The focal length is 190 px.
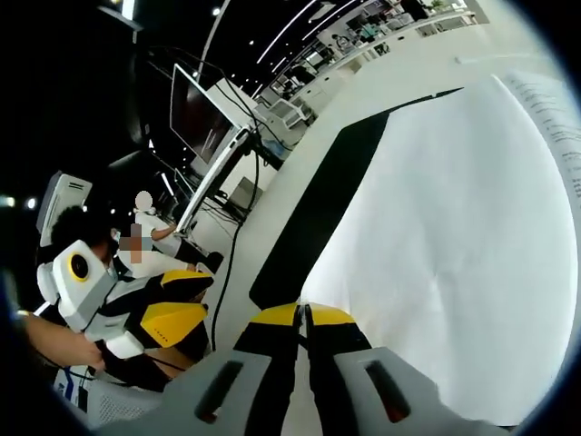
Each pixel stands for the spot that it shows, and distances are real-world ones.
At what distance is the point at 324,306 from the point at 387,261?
5.0cm

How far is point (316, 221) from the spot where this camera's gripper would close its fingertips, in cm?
10.7

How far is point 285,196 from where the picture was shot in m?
0.32

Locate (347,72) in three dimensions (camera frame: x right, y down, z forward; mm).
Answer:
(634, -1938, 1858)

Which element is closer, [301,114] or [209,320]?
[209,320]

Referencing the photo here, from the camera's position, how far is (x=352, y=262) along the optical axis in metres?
0.14

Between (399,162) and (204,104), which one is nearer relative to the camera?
(399,162)

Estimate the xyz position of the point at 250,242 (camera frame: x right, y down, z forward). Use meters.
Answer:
(-0.084, 0.035, 0.326)

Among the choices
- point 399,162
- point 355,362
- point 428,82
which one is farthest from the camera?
point 428,82

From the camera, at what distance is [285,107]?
2.62 metres

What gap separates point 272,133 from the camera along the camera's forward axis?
3.29 meters

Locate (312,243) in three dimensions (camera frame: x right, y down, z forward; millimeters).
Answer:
(15, 22, 190)

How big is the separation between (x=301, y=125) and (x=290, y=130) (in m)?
0.28

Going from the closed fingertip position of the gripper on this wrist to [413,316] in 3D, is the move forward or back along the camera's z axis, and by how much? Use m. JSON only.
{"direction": "back", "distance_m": 0.047}

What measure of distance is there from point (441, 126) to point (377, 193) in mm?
102

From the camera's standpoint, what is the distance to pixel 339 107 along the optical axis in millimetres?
440

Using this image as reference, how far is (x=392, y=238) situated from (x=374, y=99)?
1.075 feet

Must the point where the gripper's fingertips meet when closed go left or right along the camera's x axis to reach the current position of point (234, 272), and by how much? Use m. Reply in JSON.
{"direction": "left", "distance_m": 0.109}

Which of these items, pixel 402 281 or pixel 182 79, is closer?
pixel 402 281

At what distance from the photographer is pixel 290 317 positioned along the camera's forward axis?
0.290ft

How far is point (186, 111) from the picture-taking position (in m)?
0.38

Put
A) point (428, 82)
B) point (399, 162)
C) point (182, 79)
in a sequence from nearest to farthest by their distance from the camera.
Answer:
point (399, 162), point (428, 82), point (182, 79)

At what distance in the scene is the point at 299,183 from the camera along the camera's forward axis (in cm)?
31.5

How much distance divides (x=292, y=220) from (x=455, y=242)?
0.20 meters

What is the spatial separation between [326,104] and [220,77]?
3195mm

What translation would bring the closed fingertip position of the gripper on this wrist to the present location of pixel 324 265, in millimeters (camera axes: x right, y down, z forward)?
(17, -28, 22)

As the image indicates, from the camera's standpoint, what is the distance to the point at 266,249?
0.26 m
